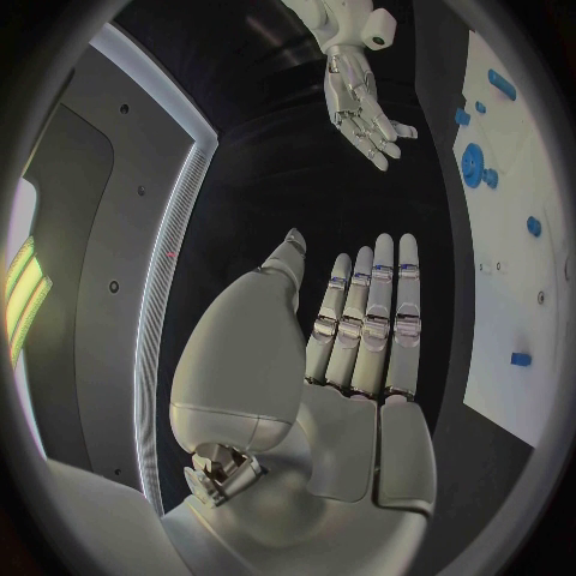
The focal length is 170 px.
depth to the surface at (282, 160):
82.5 cm
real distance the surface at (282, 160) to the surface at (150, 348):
139.5 cm
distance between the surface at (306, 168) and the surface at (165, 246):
112.3 cm
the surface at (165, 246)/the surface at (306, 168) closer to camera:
The surface at (306, 168)
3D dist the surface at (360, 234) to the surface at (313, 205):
23.2 cm
